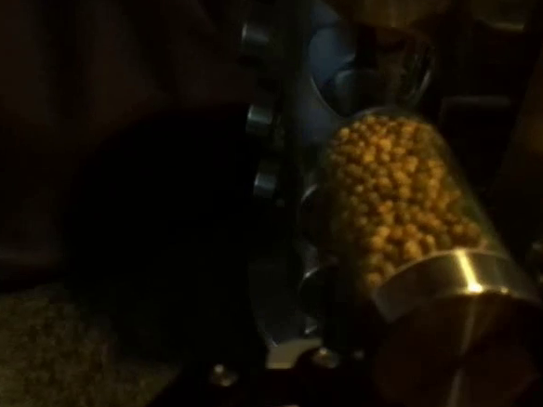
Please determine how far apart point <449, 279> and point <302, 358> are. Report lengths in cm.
3.9 centimeters.
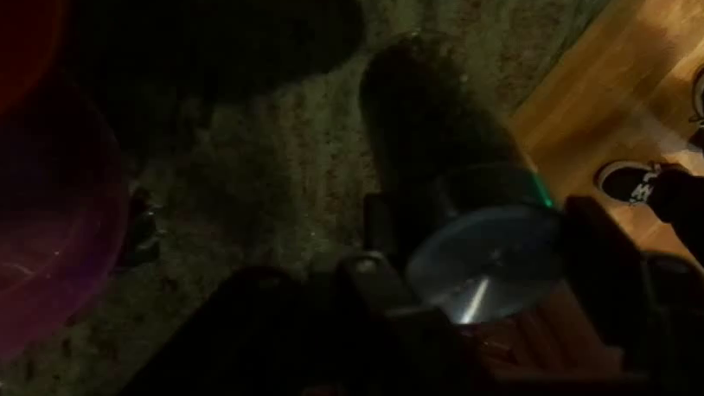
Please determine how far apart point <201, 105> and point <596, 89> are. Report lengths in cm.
144.8 centimeters.
